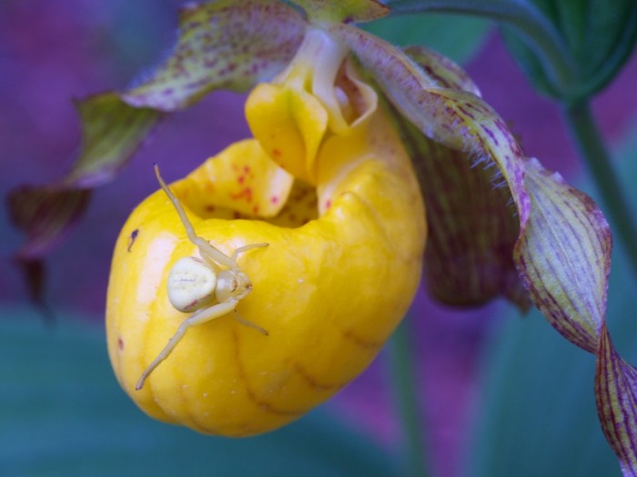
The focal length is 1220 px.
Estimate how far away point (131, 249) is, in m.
0.13
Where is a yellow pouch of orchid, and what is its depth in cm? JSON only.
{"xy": [292, 278], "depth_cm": 12.5}
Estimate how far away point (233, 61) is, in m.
0.15
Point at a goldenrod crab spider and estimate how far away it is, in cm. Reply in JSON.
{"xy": [202, 284], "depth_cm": 12.1}
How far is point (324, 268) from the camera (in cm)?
12.7
